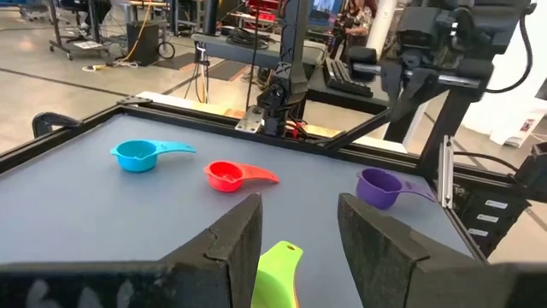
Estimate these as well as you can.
tcp to the purple cup at 385,195 along the approach axis, how far
In inches, please. A rough figure will do. Don't use digits.

Thirteen inches.

tcp to the handle at 166,146 along the approach axis, how far
In inches, please. A rough figure will do. Don't use digits.

Fourteen inches.

tcp to the blue cup at 138,152 along the approach axis, how far
In inches, please. A rough figure will do. Don't use digits.

Fourteen inches.

Sideways distance, fingertips to the purple cup at 385,195 (inches)? A rough figure will do. Don't use digits.

Right by seven inches.

I need to line up with the blue cup at 138,152. How far sideways (inches)? A rough figure will do. Don't use digits.

Left by ten inches.

